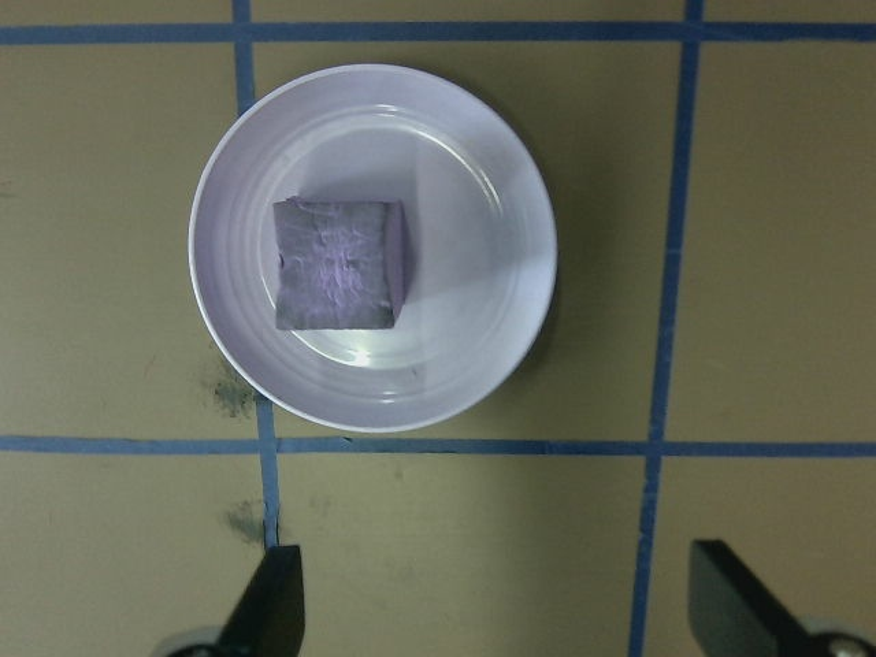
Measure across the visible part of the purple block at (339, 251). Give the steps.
True span ~ 6.1 cm
Edges: (339, 202), (341, 328)
Apparent span = sqrt((341 - 339)**2 + (328 - 202)**2) = 126 px
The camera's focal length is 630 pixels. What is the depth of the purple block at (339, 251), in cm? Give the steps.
Depth = focal length * true span / apparent span = 630 * 6.1 / 126 = 30.5 cm
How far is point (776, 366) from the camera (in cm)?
37.8
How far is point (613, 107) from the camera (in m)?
0.346
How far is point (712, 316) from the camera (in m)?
0.372
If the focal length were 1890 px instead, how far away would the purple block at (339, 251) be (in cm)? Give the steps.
Depth = focal length * true span / apparent span = 1890 * 6.1 / 126 = 91.5 cm
